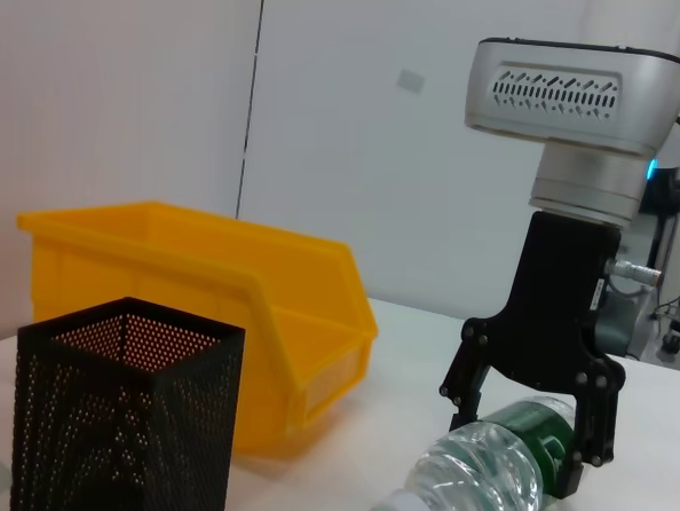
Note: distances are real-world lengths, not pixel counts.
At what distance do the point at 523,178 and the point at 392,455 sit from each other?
0.423m

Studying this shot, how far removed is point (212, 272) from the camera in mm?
404

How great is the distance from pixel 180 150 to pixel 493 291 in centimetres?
38.9

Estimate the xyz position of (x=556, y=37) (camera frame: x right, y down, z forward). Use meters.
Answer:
(0.231, -0.233, 0.753)

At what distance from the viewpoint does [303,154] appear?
2.814ft

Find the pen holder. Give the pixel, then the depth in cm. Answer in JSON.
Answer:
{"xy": [121, 421], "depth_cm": 27.8}

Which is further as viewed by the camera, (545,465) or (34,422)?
(545,465)

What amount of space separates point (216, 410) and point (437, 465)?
113 millimetres

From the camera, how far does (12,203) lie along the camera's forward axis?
550 millimetres

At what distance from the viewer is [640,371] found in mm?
720

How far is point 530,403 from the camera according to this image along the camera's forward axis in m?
0.422

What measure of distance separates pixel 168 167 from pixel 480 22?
374 mm

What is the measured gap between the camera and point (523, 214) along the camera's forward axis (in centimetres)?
79.1

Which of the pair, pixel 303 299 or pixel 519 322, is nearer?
pixel 519 322

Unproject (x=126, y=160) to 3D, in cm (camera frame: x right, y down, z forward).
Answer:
(-20.5, -9.1, 66.8)

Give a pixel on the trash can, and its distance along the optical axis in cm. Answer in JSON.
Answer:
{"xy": [202, 306], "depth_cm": 41.5}

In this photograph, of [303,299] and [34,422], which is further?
[303,299]

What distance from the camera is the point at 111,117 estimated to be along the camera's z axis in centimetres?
63.6

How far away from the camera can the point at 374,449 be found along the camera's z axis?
0.469 m
